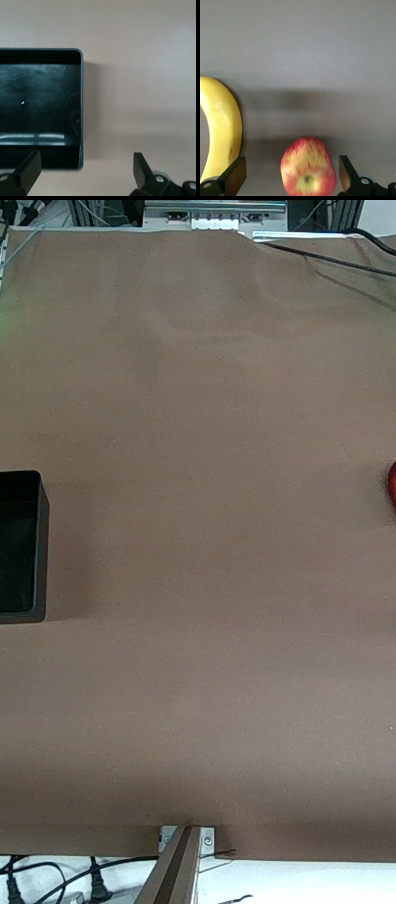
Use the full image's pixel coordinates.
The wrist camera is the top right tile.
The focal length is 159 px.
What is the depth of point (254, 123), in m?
0.23
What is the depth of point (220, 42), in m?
0.22
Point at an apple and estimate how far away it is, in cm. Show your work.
Pixel: (308, 169)
Endpoints: (280, 166), (333, 166)
Apparent size = 333 - 280 = 53 px
True size ≈ 6.4 cm
Distance = focal length * true size / apparent size = 159 * 6.4 / 53 = 19.2 cm
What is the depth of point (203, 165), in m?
0.25
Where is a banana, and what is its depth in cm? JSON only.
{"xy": [220, 126], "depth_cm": 20.2}
